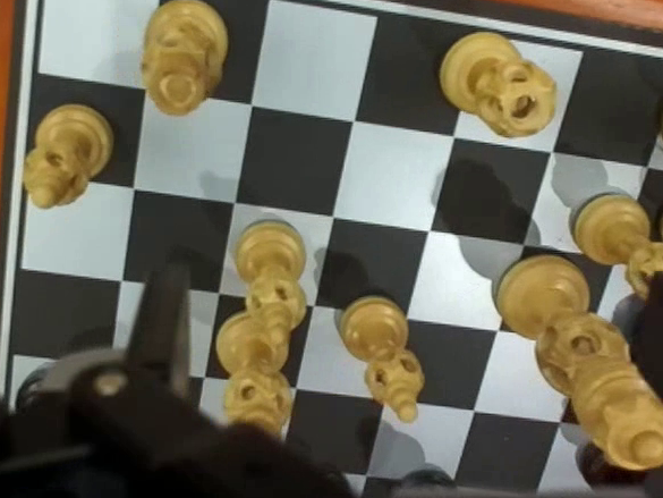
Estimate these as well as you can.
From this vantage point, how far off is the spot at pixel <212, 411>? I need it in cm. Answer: About 35.9 cm
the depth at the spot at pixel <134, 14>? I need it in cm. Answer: About 29.3 cm
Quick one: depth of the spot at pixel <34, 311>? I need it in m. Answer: About 0.333 m
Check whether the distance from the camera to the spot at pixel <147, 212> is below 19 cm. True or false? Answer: False
